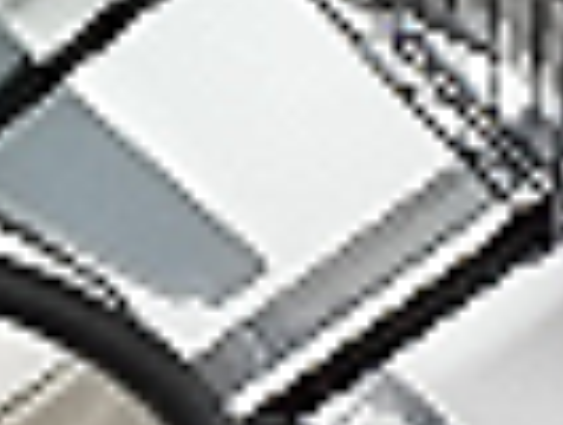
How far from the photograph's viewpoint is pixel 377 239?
6.444ft

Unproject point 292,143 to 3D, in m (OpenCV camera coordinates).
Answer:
(0.011, -0.094, 1.323)

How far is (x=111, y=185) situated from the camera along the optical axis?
1.016m

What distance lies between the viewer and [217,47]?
0.993 metres

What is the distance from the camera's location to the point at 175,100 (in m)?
1.024

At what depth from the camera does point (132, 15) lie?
0.750m

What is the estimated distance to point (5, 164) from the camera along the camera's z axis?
83.9 centimetres

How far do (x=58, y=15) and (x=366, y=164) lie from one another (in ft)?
2.764

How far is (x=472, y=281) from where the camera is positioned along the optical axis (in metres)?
0.655

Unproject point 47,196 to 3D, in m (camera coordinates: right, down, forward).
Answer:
(-0.232, -0.015, 0.936)

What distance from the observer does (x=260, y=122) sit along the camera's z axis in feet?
3.942

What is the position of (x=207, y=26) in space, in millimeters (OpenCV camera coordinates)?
(-73, -184, 946)

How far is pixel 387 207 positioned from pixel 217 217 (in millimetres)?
567

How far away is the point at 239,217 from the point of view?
1.403 m
